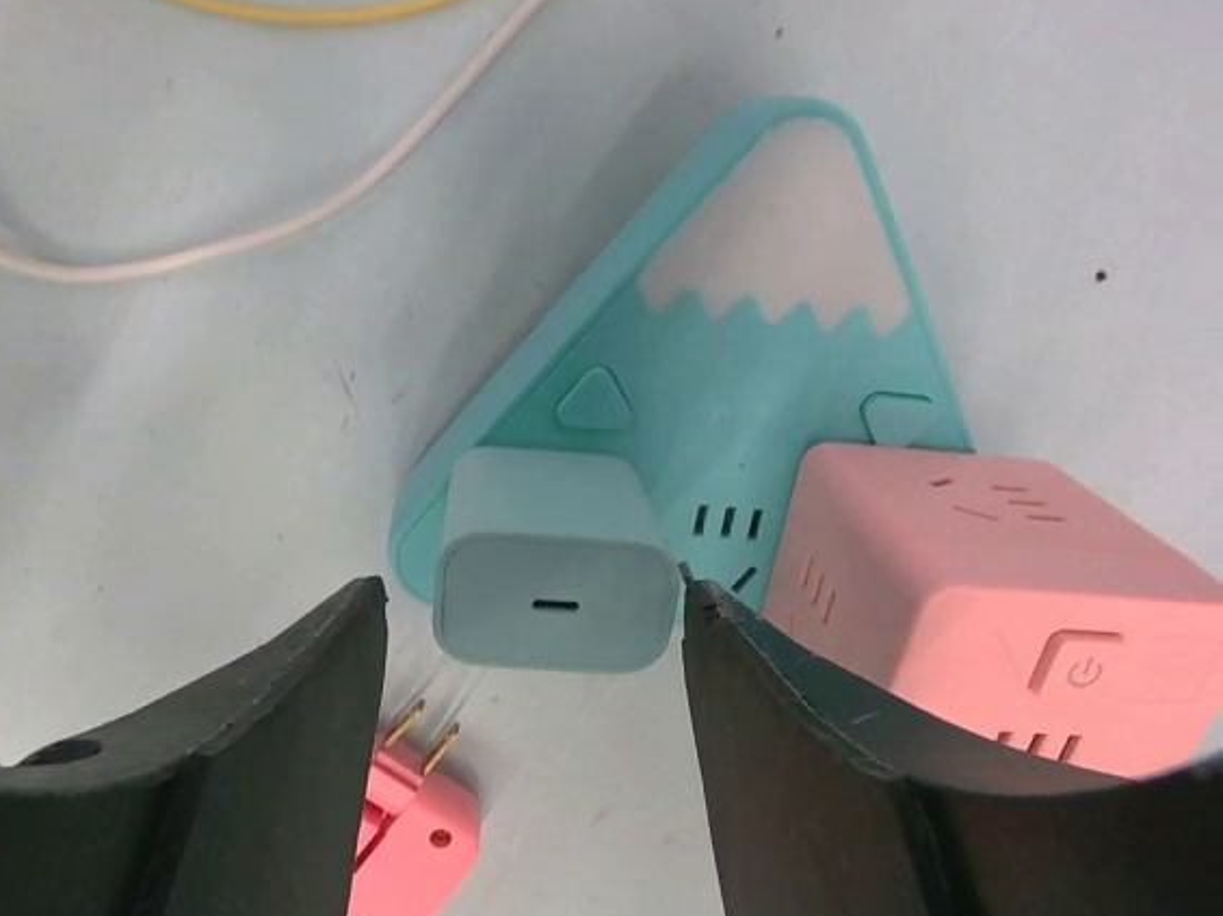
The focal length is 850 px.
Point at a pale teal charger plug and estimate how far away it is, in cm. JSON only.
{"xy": [557, 579], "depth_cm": 14.2}
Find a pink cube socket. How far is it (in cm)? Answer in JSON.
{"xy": [970, 583], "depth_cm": 13.4}
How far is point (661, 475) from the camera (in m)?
0.179
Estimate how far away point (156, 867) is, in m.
0.062
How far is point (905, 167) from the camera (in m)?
0.210
